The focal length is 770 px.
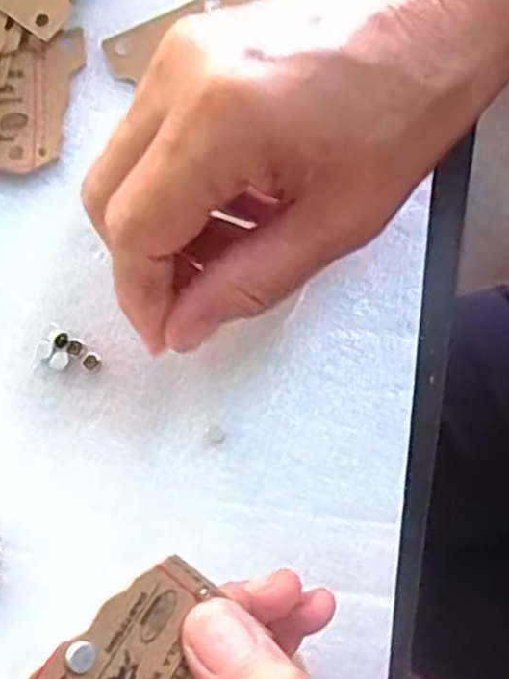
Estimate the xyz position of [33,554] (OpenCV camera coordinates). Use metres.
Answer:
(-0.076, 0.074, 0.259)

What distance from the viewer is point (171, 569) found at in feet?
0.619

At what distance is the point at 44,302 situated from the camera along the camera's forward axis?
0.915 feet

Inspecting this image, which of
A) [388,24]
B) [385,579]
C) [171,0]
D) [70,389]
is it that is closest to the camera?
[388,24]

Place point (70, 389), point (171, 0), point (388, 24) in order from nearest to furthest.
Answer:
point (388, 24) → point (70, 389) → point (171, 0)

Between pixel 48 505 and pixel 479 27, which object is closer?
pixel 479 27

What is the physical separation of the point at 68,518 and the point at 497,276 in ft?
3.082

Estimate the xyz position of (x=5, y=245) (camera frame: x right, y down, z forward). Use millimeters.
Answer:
(-92, -34, 288)

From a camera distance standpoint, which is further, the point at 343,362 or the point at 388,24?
the point at 343,362

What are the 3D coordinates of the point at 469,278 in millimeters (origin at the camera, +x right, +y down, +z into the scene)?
(305, -84, 1093)

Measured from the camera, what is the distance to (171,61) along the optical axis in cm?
19.9

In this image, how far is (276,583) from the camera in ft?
0.695

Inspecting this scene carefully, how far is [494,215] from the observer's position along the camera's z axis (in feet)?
3.459

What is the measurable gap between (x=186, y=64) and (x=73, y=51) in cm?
12.4

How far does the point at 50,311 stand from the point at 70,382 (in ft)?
0.090

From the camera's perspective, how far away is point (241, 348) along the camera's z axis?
0.266 m

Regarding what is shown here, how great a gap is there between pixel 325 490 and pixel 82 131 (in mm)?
159

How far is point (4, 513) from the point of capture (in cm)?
26.4

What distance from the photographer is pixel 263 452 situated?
0.849ft

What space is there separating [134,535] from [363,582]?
79mm

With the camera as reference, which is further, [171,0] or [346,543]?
[171,0]

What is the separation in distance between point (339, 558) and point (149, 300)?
10.5 cm

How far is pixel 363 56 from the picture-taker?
0.195 m
